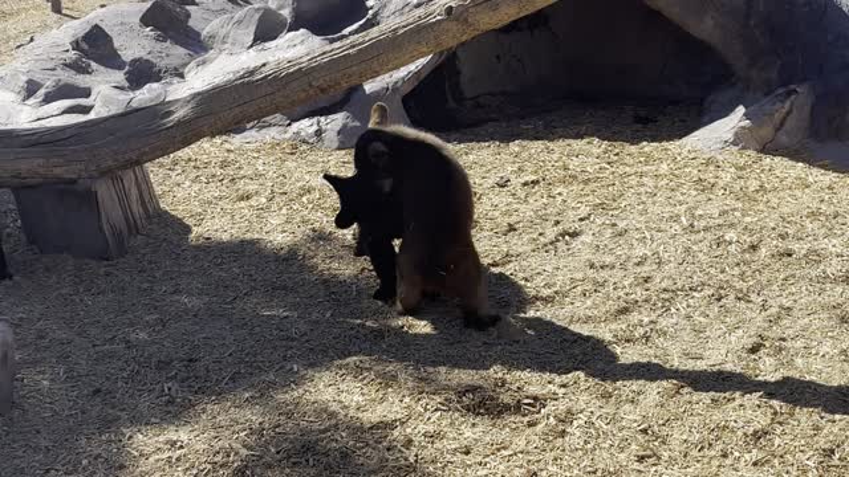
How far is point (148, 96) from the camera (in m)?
9.828
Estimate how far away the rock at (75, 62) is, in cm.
1108.6
